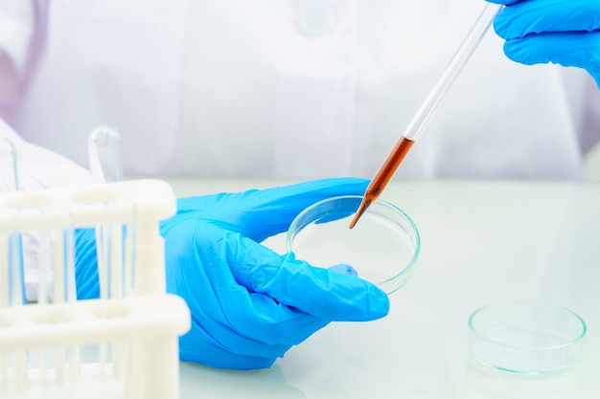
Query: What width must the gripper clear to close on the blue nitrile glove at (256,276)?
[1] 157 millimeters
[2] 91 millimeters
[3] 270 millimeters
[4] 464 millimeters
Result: 2
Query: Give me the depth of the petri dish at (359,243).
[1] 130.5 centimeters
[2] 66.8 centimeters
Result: 2
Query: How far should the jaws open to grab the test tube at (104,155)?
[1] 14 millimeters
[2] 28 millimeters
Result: 1
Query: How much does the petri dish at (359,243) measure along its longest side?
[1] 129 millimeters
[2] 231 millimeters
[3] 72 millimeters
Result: 3
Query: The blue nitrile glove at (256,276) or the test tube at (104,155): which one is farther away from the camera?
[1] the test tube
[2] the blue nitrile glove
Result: 2
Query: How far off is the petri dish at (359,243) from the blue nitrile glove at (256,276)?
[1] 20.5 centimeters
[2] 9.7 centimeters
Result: 2
